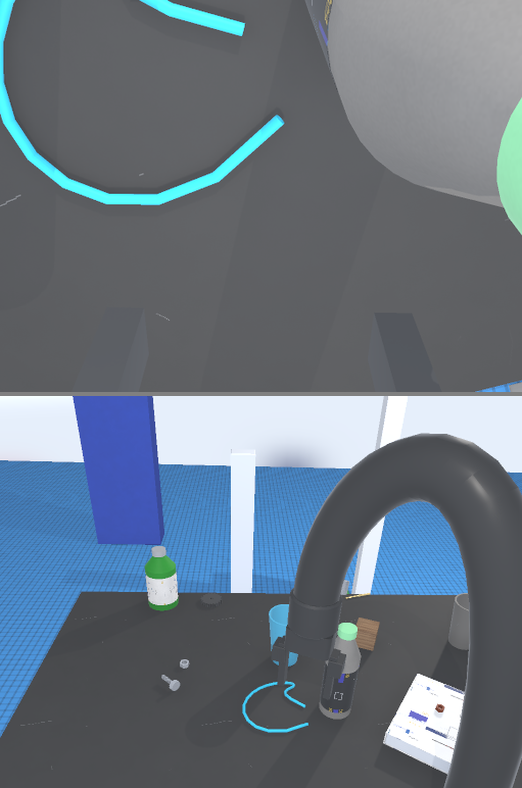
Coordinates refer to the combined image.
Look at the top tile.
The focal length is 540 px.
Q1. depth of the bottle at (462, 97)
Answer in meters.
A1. 0.068 meters

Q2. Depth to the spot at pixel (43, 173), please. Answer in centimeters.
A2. 24.3 centimeters

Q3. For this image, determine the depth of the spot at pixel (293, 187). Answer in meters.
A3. 0.244 meters

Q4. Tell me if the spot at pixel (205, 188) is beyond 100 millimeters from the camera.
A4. yes

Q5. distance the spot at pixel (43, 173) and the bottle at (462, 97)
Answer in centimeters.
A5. 21.4 centimeters

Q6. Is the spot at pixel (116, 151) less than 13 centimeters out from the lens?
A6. no

